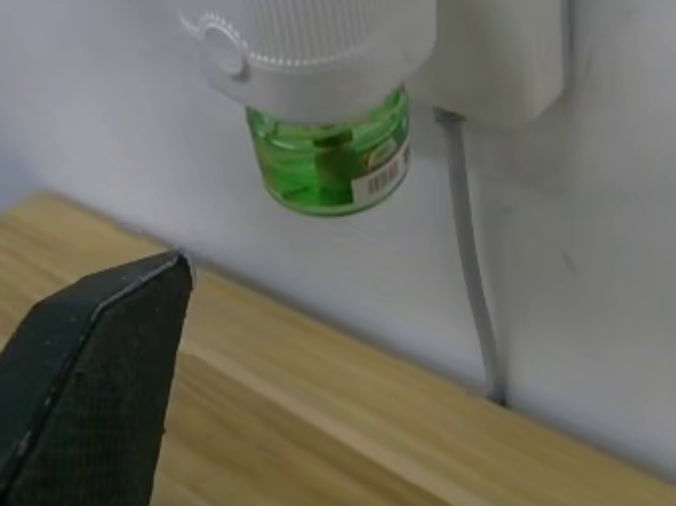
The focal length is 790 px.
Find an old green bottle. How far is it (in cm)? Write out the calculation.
Location: (328, 158)
Endpoints: (260, 167), (407, 147)
Span in the image = √((407 - 260)² + (167 - 147)²) = 148 px
Actual span ≈ 3.9 cm
Depth = focal length × actual span / span in the image = 790 × 3.9 / 148 = 20.8 cm
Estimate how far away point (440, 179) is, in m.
0.321
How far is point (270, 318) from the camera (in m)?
0.444
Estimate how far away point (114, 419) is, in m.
0.075
